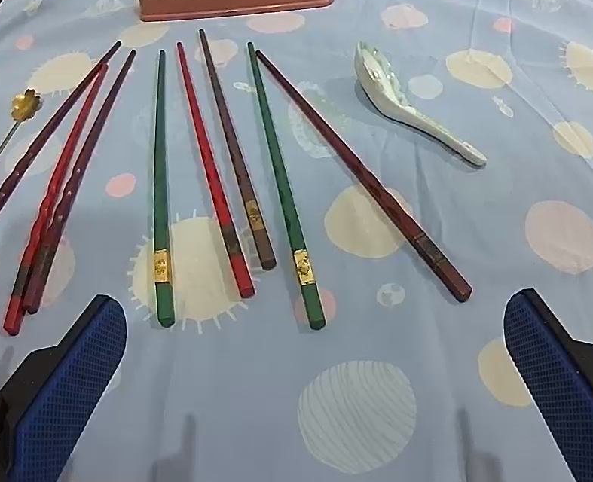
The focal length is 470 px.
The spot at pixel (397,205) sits 9.5 inches from the camera.
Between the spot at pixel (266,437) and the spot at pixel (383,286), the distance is 3.5 inches.
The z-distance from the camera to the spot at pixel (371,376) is 7.6 inches.
